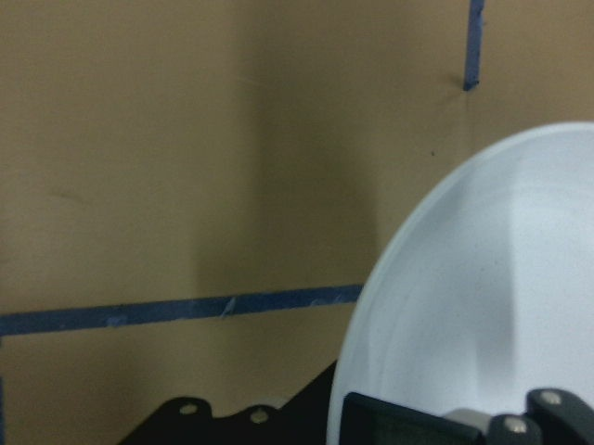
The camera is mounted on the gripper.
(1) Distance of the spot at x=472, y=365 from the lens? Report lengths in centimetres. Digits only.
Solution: 17.8
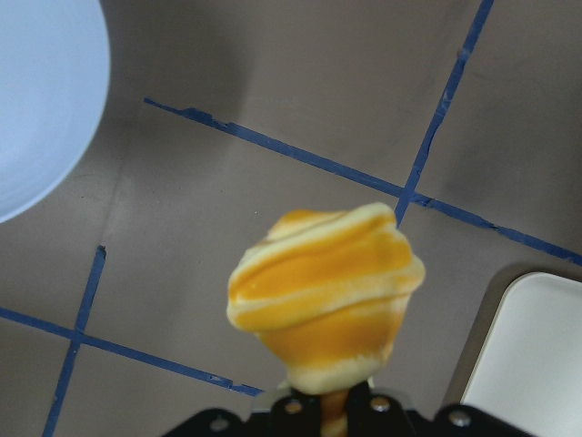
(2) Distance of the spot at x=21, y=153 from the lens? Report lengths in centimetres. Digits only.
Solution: 34.8
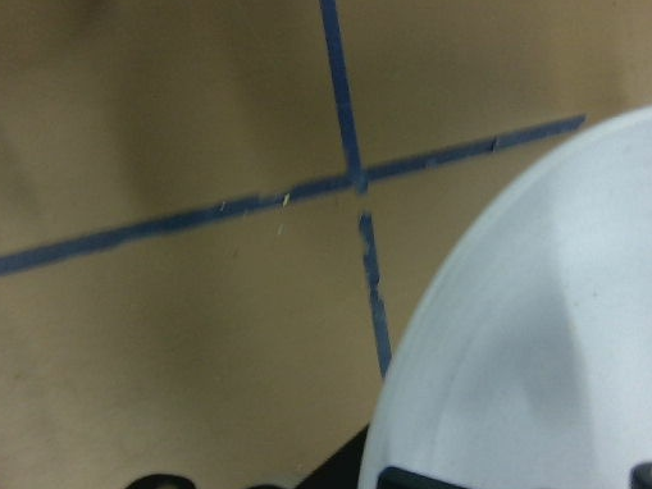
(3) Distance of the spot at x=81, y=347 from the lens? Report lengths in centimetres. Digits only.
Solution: 32.2
